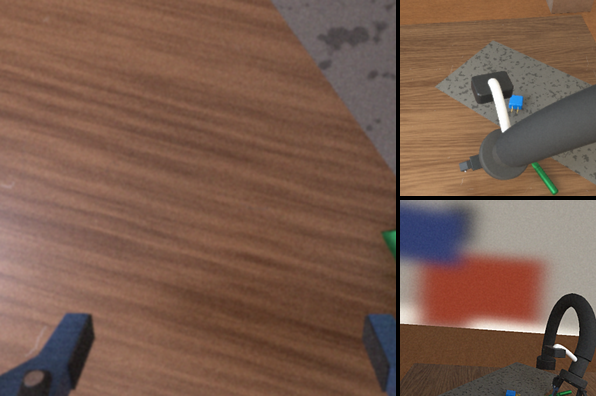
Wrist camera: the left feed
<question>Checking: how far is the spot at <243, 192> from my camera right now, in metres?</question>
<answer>0.157 m.</answer>
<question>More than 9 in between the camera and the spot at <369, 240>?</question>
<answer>No.</answer>
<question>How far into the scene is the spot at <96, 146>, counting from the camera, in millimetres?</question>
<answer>164 mm.</answer>
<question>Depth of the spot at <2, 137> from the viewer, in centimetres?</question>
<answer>16.9 cm.</answer>
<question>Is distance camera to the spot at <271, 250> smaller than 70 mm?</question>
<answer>No.</answer>
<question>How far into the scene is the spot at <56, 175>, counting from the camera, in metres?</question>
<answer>0.166 m.</answer>
